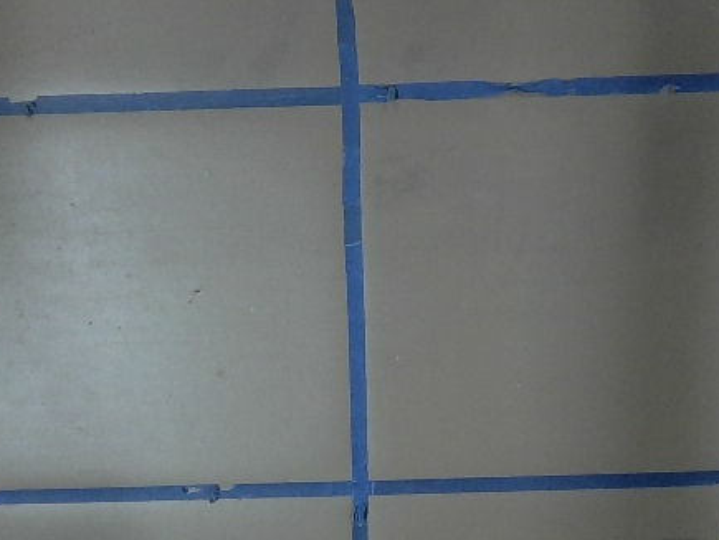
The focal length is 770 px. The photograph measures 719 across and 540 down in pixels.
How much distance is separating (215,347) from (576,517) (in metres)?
0.251

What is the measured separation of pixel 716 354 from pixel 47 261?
1.321 feet

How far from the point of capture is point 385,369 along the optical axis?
18.32 inches

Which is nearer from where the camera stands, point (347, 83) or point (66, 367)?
point (347, 83)

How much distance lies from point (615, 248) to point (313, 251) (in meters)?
0.177

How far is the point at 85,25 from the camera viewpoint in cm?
42.6

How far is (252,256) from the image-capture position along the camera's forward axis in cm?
45.2

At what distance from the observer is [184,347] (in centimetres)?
46.3

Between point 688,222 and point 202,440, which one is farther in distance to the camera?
point 202,440

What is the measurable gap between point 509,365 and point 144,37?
283 millimetres

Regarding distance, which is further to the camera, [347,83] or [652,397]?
[652,397]

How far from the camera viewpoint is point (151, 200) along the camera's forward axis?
1.460 feet

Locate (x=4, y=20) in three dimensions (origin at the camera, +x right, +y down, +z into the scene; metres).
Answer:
(-0.195, -0.137, 0.425)

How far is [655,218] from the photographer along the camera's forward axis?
44.5 centimetres

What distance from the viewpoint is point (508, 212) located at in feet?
1.460

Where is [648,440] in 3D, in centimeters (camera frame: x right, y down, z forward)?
(17.9, 10.6, 47.4)

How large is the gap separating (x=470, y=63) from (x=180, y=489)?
0.312 m

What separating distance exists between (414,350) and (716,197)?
0.642 feet

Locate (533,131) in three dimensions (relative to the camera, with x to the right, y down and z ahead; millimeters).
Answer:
(98, -78, 436)

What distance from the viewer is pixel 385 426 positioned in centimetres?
47.3

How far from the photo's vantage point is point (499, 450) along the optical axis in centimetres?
47.5
